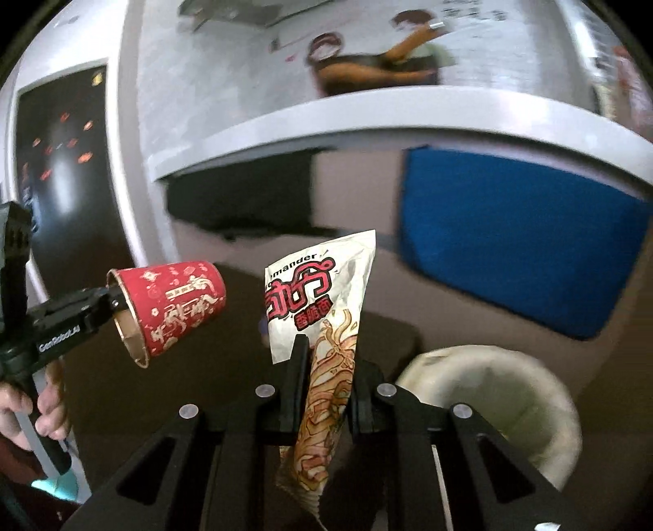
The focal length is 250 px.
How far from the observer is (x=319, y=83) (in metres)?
0.490

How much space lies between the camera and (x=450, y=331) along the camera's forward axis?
360mm

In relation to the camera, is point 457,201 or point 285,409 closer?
point 285,409

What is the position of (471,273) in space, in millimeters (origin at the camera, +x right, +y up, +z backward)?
(197, 5, -298)

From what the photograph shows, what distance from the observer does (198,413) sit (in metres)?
0.065

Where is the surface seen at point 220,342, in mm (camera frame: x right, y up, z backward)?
(-175, -109, -386)

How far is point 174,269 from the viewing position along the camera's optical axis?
0.158m

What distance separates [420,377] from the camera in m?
0.261

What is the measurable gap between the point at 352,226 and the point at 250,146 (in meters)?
0.244

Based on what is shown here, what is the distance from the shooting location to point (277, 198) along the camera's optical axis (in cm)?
43.9

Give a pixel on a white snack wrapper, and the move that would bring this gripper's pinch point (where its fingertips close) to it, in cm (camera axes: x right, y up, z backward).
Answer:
(322, 294), offset (-0.3, 2.7, 0.1)

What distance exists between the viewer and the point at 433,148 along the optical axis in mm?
266

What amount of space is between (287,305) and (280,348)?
2.4 cm

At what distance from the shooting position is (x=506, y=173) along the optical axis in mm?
218

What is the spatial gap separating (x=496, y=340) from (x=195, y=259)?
0.916m

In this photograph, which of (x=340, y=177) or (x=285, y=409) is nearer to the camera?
(x=285, y=409)

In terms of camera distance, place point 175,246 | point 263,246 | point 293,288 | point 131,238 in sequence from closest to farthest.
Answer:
point 293,288, point 263,246, point 175,246, point 131,238

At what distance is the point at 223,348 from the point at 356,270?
33.2cm
